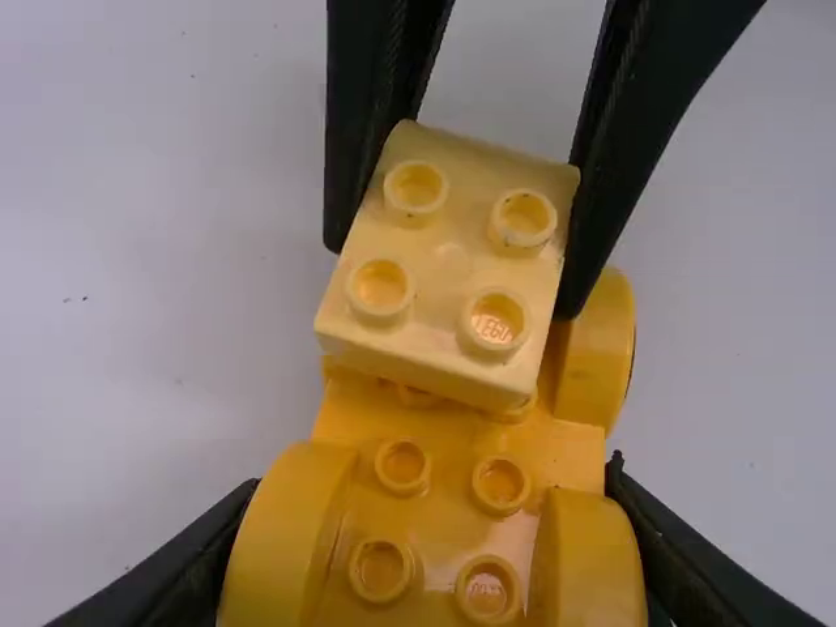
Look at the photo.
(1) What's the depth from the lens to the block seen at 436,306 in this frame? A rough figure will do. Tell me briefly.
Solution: Looks like 7cm.
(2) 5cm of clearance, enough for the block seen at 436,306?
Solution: Yes.
